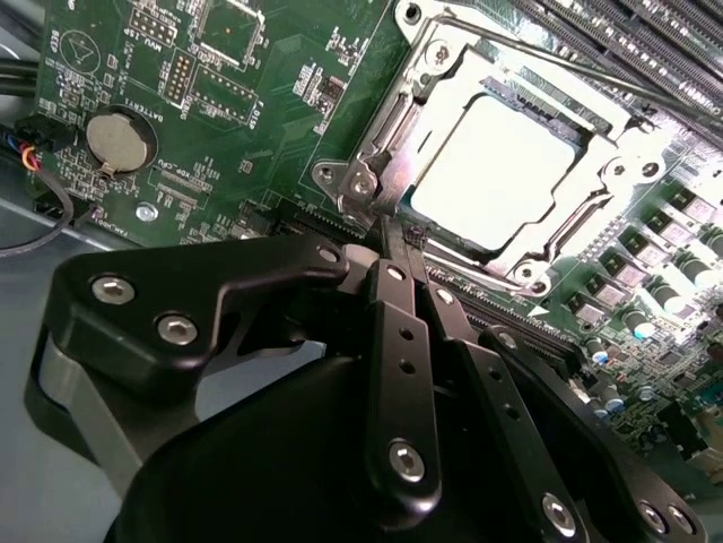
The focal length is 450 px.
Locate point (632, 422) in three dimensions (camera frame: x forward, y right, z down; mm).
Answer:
(218, 134, 75)

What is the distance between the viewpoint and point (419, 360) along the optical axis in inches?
3.40

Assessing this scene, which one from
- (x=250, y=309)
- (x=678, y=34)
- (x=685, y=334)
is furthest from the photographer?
(x=685, y=334)

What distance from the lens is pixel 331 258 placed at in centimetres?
11.1

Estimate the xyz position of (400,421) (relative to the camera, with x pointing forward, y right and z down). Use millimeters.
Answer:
(69, 6, 23)

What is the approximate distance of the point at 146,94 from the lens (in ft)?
0.473

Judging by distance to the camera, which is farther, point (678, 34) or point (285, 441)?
point (678, 34)

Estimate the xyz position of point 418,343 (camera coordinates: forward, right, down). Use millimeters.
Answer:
(92, 12, 15)

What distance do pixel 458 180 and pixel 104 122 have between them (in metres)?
0.116

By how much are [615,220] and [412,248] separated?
0.077 metres

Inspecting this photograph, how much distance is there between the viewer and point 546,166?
0.143 metres

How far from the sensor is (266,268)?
0.094 m

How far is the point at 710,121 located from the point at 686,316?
8.2 centimetres

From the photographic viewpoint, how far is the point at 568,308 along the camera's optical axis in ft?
0.598

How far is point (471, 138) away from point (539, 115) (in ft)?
0.075

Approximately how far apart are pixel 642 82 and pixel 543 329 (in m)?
0.099

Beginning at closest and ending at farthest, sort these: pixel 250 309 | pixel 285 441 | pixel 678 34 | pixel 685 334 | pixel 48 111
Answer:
pixel 285 441
pixel 250 309
pixel 678 34
pixel 48 111
pixel 685 334

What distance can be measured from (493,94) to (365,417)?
10.7cm

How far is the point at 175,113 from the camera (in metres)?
0.147

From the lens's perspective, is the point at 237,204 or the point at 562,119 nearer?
the point at 562,119

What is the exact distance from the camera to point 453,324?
11.4cm

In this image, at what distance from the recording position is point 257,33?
5.23 inches

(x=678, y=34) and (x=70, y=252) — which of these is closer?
(x=678, y=34)
